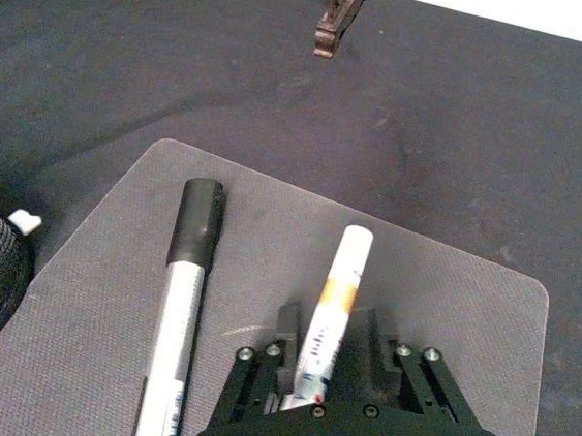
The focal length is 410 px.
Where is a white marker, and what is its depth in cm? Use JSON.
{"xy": [320, 348], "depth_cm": 14.8}
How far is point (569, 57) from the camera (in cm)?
29.4
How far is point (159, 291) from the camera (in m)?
0.191
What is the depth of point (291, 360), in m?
0.136
